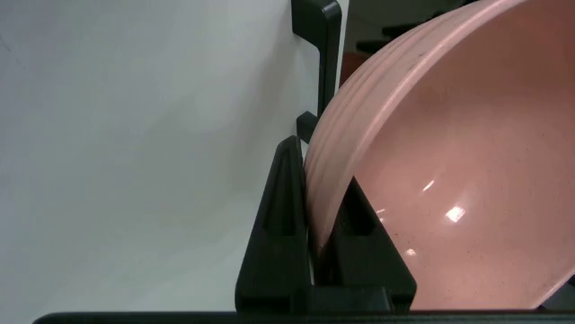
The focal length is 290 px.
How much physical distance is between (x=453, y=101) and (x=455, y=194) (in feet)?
0.178

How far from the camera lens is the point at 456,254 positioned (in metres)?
0.162

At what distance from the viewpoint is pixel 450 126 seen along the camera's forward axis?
0.485 feet

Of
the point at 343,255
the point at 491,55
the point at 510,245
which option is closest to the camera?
the point at 343,255

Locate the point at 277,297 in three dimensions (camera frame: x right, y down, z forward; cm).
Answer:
(-0.2, 2.8, 6.0)

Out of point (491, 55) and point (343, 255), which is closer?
point (343, 255)

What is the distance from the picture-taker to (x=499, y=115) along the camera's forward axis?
0.145 metres

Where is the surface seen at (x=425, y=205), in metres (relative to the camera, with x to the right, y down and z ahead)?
(0.076, 0.023, 0.160)

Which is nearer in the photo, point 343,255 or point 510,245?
point 343,255

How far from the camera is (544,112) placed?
0.453ft

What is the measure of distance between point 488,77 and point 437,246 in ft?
0.295

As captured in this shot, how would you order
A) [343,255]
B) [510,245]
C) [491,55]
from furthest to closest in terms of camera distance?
[510,245]
[491,55]
[343,255]

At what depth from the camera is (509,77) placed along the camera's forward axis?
0.426ft

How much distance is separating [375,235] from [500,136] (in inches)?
4.70

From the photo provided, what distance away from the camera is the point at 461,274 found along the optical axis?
159mm

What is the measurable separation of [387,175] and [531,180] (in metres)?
0.077

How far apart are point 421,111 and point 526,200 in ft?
0.260

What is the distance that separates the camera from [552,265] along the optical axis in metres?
0.149

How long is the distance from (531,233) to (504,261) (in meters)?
0.020

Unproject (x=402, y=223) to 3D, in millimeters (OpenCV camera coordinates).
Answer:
(62, 32, 157)

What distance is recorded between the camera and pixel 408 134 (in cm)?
14.4

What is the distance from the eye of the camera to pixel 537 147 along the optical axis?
14.6 centimetres
